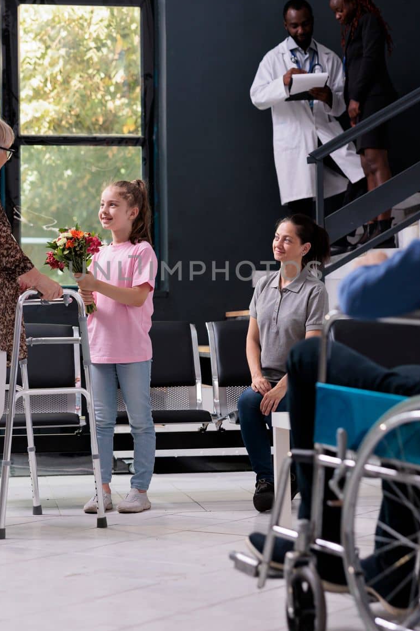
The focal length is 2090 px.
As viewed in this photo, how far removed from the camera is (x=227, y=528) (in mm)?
7598

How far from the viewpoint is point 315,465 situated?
4432 mm

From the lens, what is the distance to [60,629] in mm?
4894

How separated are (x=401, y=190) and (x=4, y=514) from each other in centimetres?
536

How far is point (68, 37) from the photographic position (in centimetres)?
1430

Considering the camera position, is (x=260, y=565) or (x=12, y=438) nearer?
(x=260, y=565)

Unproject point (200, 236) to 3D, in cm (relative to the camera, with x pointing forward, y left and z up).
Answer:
(1395, 6, 53)

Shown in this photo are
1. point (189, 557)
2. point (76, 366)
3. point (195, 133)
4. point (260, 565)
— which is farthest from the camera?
point (195, 133)

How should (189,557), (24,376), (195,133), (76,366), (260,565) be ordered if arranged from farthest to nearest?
(195,133) → (76,366) → (24,376) → (189,557) → (260,565)

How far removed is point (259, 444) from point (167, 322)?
2.20 meters

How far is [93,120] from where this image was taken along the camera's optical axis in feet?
47.1

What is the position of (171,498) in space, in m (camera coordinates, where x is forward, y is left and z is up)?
(9.18, 0.17, -0.80)

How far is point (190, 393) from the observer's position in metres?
10.1

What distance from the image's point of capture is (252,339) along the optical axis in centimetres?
841

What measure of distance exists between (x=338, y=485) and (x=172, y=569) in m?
1.98

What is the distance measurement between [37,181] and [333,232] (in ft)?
9.73

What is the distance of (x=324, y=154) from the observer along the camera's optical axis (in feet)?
38.1

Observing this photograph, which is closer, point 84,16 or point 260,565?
point 260,565

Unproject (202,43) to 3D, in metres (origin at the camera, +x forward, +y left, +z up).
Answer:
(14.01, 0.05, 1.83)

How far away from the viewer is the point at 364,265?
4.23 metres

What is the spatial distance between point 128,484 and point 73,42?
201 inches

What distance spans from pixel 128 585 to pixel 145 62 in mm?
8964

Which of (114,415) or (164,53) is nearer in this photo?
(114,415)
